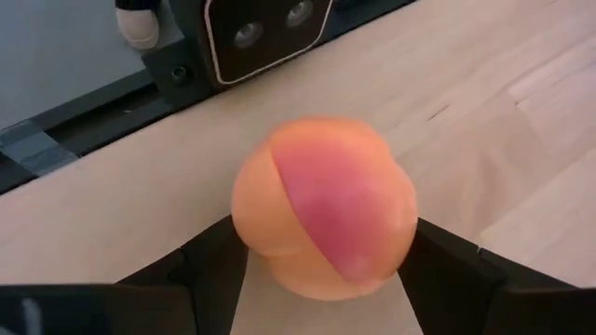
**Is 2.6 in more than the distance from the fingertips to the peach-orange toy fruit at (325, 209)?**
Yes

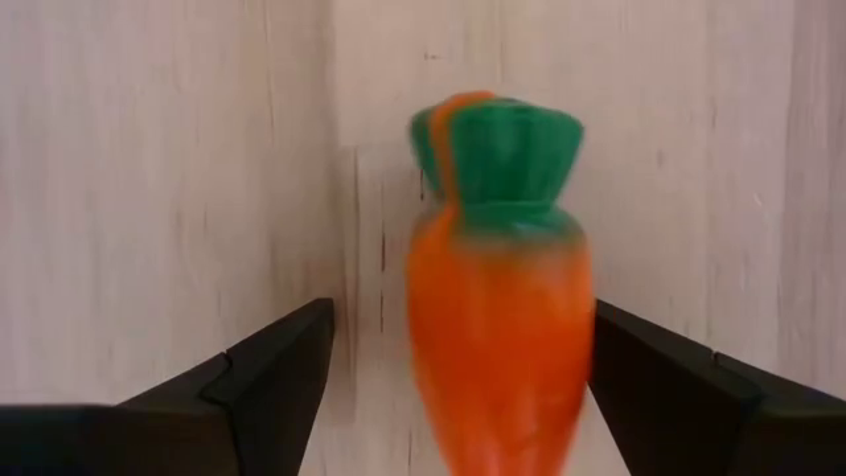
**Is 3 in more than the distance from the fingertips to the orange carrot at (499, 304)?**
Yes

